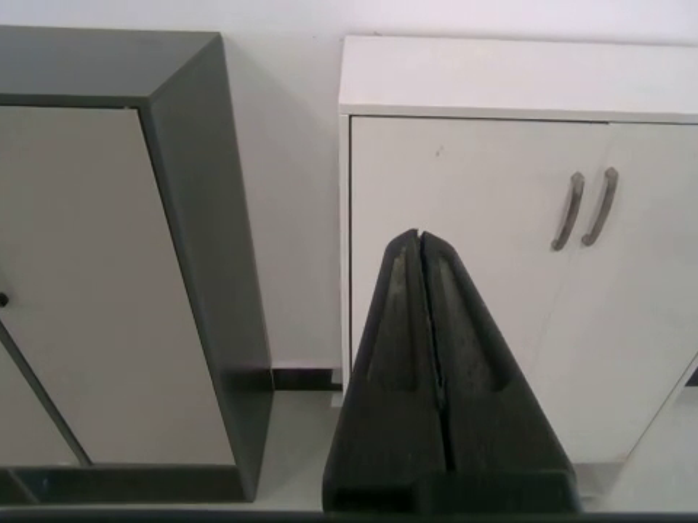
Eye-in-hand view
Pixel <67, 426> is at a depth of 29.9 in.
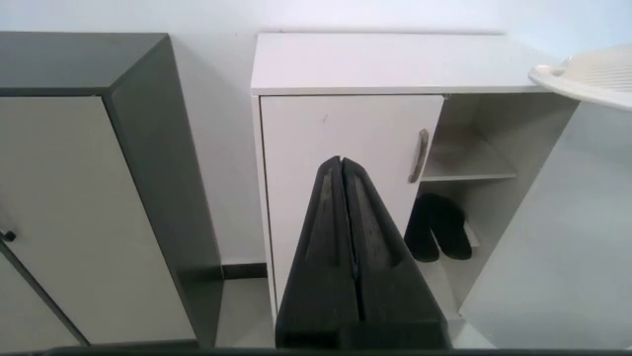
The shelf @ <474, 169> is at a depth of 25.1 in.
